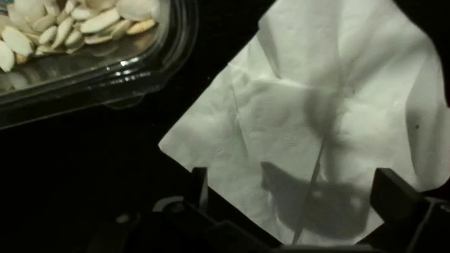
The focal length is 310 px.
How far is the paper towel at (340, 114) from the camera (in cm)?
19.9
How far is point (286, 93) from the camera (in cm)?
18.4
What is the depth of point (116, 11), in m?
0.148
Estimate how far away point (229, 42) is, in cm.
17.8
